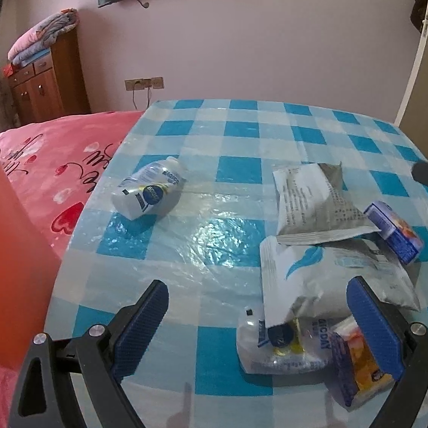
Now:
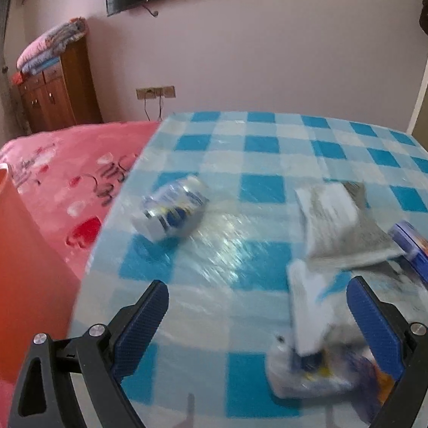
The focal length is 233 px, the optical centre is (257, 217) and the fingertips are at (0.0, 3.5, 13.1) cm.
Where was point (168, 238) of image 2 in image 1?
[145, 216]
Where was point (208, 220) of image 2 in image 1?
[185, 199]
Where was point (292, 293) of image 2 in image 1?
[264, 268]
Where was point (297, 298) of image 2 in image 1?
[267, 273]
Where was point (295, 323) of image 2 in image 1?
[265, 296]
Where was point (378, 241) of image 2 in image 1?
[351, 218]
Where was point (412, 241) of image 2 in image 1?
[389, 221]
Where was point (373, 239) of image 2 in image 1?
[347, 216]
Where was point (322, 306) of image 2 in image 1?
[292, 279]
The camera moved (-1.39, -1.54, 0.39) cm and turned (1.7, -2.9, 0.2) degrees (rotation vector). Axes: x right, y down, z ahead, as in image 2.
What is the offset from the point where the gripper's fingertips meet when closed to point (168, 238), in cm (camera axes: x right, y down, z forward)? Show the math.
In image 1: (145, 216)
Lens distortion: too large to triangulate
Estimated depth ≈ 23.0 cm
Right of the camera ≈ -9.3 cm
Down from the camera ≈ 2.2 cm
From the fingertips = (right, down, depth) - fingertips = (-9.3, 2.2, 23.0) - (0.0, 3.5, 13.1) = (-9.3, -1.3, 9.9) cm
Between the fingers? no
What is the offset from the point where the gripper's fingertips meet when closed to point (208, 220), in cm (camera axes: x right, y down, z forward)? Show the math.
In image 1: (185, 199)
Lens distortion: small
Corrected for the turn = (185, 199) rotated by (-1.7, 2.9, -0.2) degrees = (198, 206)
Parallax in y = 206 - 220 = -14 px
Pixels from centre = 206 - 217 = -11 px
Depth = (focal length * move down - pixels from centre * move ahead) / parallax = (233 * (-1.54) - (-11) * 0.39) / (-14) = (-358.82 - (-4.29)) / (-14) = -354.53 / (-14) = 25.3 cm
Right of the camera = (x - centre x) * depth / focal length = (208 - 257) * 25.3 / 233 = -5.3 cm
Down from the camera = (y - centre y) * depth / focal length = (220 - 217) * 25.3 / 233 = 0.3 cm
From the fingertips = (right, down, depth) - fingertips = (-5.3, 0.3, 25.3) - (0.0, 3.5, 13.1) = (-5.3, -3.2, 12.2) cm
Between the fingers? no
